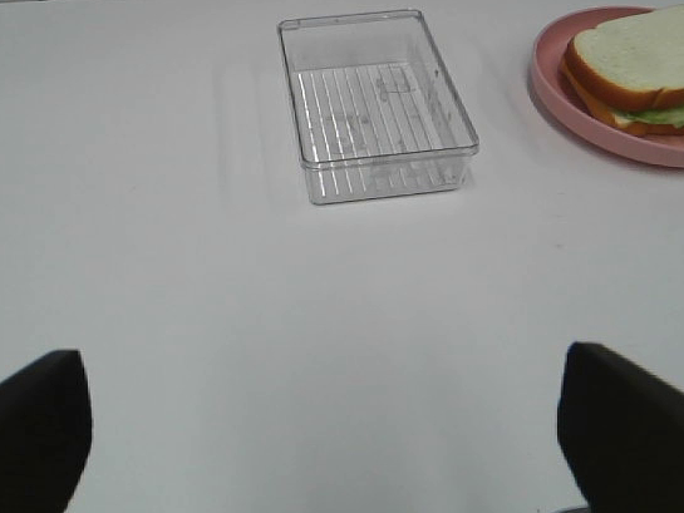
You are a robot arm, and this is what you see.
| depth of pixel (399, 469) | 354 mm |
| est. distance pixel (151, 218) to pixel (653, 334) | 358 mm |
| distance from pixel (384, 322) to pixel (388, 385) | 45 mm |
